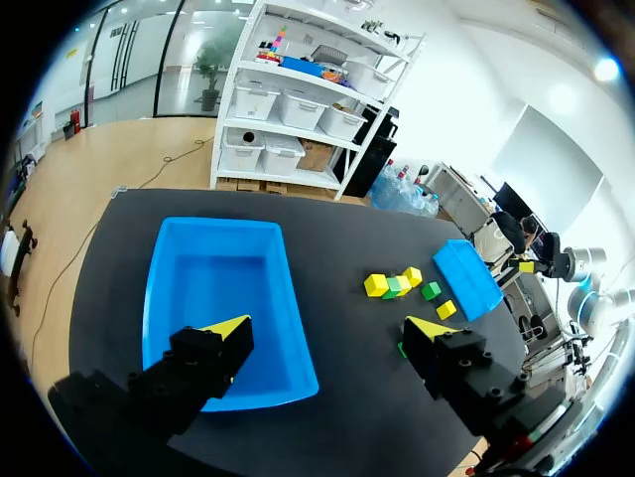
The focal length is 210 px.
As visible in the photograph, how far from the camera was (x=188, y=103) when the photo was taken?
164.0 centimetres

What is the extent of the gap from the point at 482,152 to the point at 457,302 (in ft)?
9.987

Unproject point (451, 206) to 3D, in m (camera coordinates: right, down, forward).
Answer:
(1.782, -0.524, 2.576)

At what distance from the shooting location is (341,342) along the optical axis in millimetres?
283

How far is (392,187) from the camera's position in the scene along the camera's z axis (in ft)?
5.993

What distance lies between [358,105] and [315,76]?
0.715m

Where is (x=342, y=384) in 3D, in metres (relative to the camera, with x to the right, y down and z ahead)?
(0.021, 0.193, 0.239)

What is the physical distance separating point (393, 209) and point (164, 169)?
6.780 ft

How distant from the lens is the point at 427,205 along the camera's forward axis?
1767mm

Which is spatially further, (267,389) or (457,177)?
(457,177)

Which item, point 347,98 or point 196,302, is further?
point 347,98

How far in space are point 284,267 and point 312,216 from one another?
0.216 meters

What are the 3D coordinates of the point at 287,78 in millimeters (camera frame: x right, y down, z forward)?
(-322, -1330, 1280)

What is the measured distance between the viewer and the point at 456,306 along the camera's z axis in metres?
0.447

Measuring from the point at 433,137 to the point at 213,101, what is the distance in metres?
2.602

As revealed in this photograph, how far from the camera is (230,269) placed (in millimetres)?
287

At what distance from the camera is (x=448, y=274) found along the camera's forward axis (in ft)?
1.617

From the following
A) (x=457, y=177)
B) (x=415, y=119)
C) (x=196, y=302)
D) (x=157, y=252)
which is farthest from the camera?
(x=457, y=177)

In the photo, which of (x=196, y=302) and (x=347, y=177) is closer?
(x=196, y=302)

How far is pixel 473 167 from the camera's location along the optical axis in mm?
2426

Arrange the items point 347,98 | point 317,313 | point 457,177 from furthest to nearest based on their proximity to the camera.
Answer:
point 457,177
point 347,98
point 317,313

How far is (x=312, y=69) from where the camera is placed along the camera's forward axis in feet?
3.227

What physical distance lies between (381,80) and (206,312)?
1605 mm
